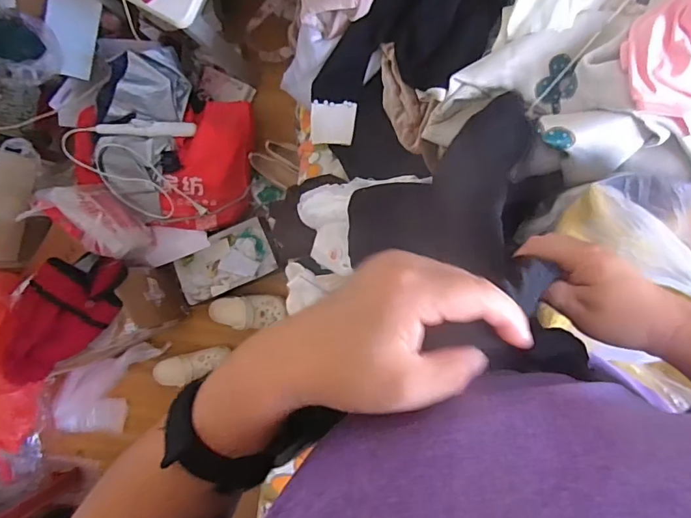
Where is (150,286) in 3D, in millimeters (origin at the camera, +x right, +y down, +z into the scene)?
(-535, 76, 1321)

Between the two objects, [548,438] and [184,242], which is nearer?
[548,438]

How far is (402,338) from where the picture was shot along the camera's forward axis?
20.9 centimetres

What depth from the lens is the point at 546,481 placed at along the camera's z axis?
0.609 feet

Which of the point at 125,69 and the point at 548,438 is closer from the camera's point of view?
the point at 548,438

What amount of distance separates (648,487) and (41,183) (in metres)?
1.584

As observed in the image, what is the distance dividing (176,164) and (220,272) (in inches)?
12.99

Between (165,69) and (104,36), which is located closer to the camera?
(165,69)

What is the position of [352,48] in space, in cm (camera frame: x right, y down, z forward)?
(1.3, -36.3, 80.9)

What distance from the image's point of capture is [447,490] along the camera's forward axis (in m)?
0.186

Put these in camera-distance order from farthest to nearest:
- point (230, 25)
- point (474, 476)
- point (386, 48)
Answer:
1. point (230, 25)
2. point (386, 48)
3. point (474, 476)

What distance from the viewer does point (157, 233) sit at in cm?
132.7

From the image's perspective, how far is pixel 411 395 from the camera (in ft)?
0.681

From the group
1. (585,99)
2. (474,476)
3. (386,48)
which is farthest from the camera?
(386,48)

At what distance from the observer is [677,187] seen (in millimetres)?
578

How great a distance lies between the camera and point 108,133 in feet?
4.051

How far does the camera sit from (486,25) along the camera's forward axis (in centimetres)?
69.8

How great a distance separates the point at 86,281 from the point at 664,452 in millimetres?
1209

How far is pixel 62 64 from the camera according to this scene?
4.234ft

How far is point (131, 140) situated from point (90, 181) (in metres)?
0.224

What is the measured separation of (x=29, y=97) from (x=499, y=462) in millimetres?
1605

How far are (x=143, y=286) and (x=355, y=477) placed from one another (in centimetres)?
121.4

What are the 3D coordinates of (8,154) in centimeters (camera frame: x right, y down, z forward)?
(-88.9, -27.7, 128.6)
